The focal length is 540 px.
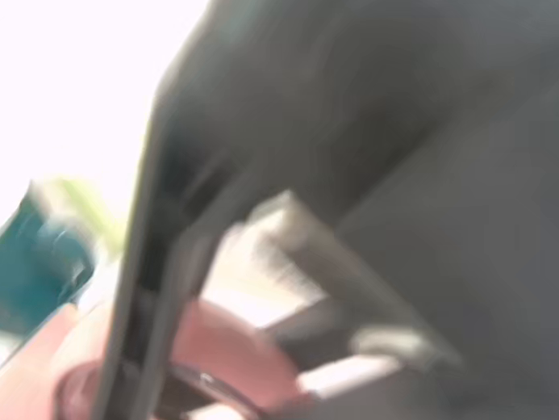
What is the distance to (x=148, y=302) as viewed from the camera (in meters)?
0.084

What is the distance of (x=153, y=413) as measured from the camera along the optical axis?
0.319 ft

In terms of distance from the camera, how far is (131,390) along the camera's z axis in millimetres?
92

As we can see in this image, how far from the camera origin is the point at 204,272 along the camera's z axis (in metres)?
0.093
